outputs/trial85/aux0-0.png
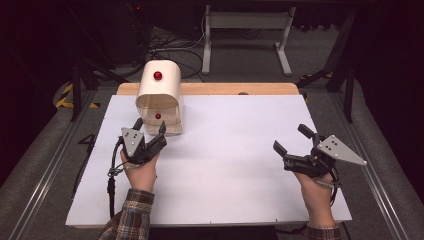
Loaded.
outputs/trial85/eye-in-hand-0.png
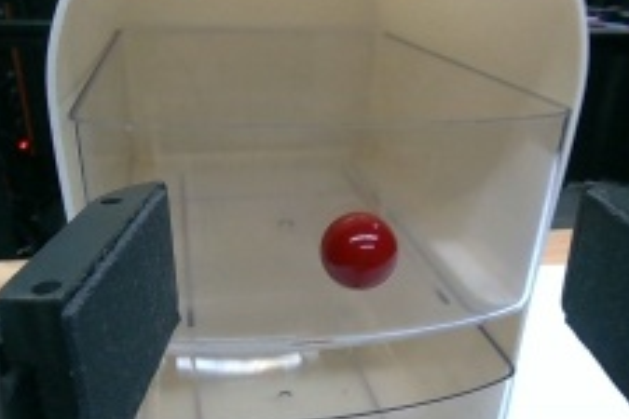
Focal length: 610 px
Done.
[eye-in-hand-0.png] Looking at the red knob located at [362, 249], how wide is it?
17 mm
